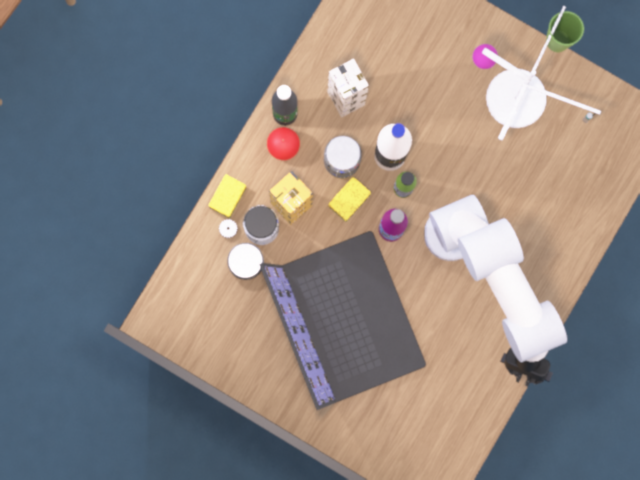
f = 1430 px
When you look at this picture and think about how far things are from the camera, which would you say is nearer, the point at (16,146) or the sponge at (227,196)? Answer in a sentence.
Comparing the point at (16,146) and the sponge at (227,196), the smaller distance from the camera belongs to the sponge at (227,196).
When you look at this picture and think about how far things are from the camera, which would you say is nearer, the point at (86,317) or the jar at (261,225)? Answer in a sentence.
Comparing the point at (86,317) and the jar at (261,225), the smaller distance from the camera belongs to the jar at (261,225).
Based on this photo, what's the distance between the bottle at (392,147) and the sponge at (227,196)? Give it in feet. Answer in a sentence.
From the bottle at (392,147) to the sponge at (227,196) it is 1.4 feet.
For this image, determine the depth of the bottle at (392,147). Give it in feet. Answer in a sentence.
The range from the camera to the bottle at (392,147) is 10.5 feet.
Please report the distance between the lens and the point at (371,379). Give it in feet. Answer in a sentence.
From where the picture was taken, the point at (371,379) is about 11.0 feet away.
